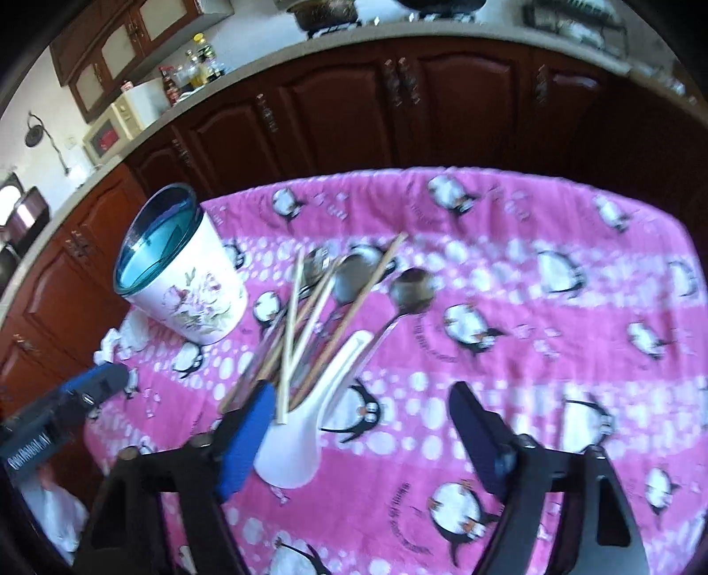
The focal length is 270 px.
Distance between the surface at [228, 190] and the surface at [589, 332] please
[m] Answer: Approx. 1.16 metres.
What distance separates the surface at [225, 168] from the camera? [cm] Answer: Approx. 84 centimetres.
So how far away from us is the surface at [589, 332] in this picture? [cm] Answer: Approx. 17 centimetres.
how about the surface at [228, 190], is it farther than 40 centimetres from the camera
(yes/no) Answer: Yes.
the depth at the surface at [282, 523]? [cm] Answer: Approx. 15 centimetres.
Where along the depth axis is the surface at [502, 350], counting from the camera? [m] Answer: Approx. 0.19 metres.
